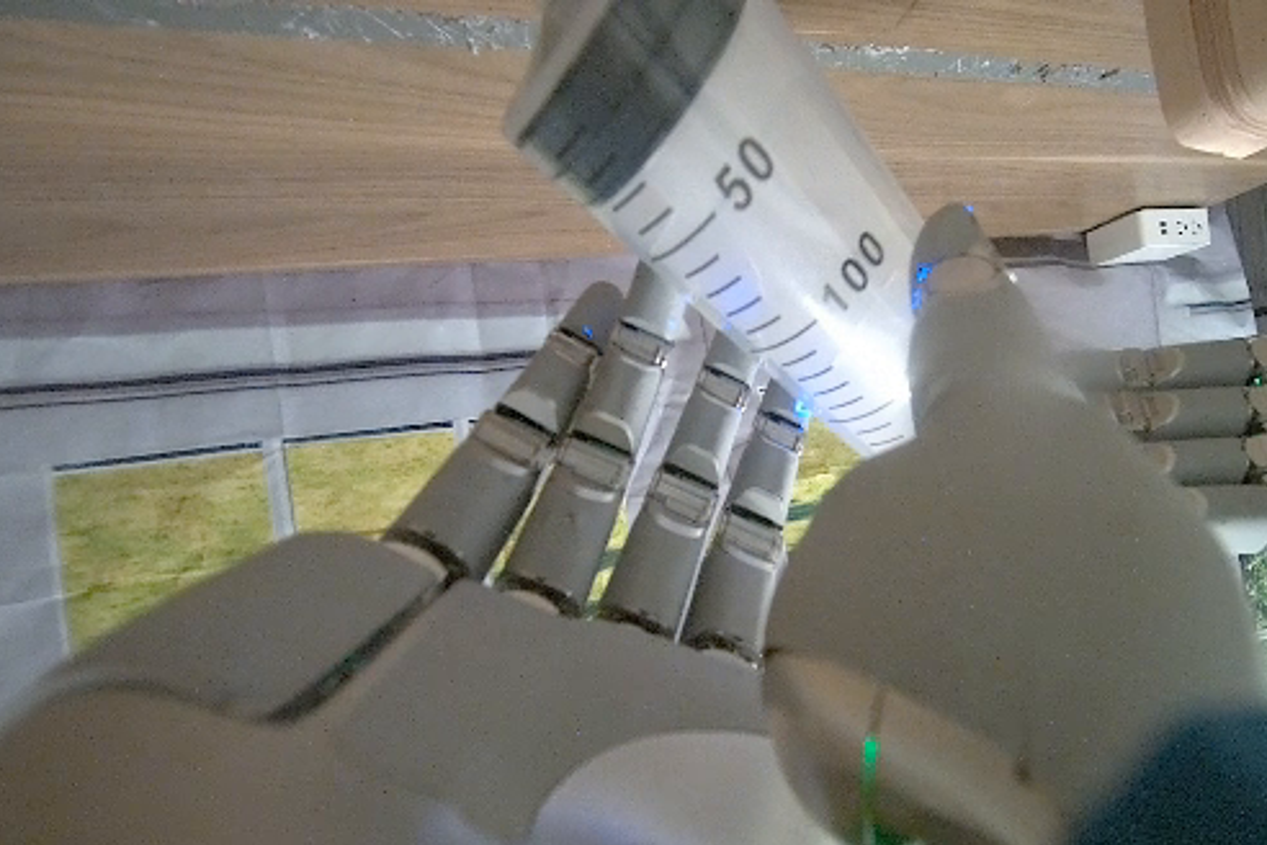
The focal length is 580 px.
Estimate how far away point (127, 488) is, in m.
0.41
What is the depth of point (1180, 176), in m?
0.62
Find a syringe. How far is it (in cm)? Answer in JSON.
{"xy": [753, 179], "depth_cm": 10.3}
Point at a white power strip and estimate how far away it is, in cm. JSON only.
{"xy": [1144, 235], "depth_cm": 71.2}
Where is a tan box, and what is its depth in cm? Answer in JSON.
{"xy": [1263, 63], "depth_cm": 23.1}
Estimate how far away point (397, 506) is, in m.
0.46
